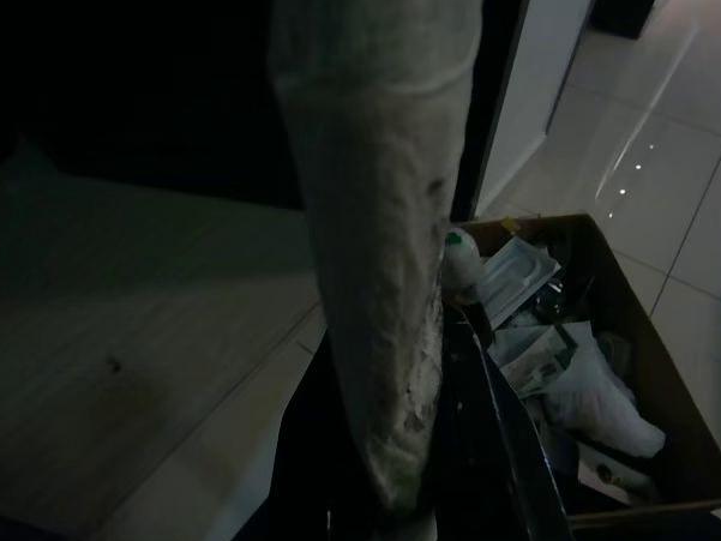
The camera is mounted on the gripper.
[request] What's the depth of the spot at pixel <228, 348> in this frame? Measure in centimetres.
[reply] 81.1 centimetres
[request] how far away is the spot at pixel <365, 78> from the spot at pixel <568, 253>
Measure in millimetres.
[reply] 699 millimetres
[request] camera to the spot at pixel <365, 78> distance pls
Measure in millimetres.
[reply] 54 millimetres
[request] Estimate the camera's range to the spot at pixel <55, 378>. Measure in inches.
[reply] 32.1 inches
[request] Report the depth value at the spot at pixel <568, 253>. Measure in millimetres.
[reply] 687 millimetres
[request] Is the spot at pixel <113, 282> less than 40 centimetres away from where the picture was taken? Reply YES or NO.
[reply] NO
